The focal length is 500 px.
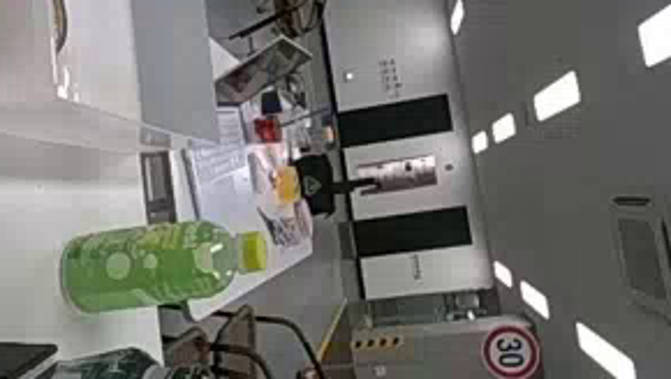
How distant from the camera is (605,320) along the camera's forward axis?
4217mm

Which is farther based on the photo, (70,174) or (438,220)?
(438,220)

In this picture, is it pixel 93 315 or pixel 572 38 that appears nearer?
pixel 93 315

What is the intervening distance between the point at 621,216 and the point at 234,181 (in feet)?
11.26

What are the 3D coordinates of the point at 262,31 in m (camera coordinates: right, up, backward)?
(-0.662, 1.442, -4.445)

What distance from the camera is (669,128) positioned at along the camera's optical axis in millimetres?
3018

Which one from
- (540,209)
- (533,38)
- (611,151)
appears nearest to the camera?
(611,151)

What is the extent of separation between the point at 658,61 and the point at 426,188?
14.706ft

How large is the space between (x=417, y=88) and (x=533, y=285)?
304.4 centimetres

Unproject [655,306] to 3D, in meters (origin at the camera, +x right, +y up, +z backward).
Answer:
(2.081, -0.755, -3.461)

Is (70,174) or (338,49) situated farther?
(338,49)

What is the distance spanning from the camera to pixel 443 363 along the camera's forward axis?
4.70 m

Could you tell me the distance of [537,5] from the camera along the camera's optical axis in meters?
4.58

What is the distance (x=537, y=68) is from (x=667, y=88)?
1.91 meters

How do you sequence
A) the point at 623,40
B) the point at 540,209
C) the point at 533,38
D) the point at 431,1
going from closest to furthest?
1. the point at 623,40
2. the point at 533,38
3. the point at 540,209
4. the point at 431,1

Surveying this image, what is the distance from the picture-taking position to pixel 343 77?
722.6 cm

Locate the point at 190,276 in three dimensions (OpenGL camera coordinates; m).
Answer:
(-0.105, -0.063, -0.363)

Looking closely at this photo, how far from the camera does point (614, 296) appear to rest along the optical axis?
4007 millimetres

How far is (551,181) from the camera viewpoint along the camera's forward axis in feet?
16.02

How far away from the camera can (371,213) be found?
741.9 centimetres

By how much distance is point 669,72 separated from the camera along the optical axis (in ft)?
9.58

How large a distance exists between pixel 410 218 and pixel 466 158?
1.17 m

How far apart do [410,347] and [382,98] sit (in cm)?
369.4
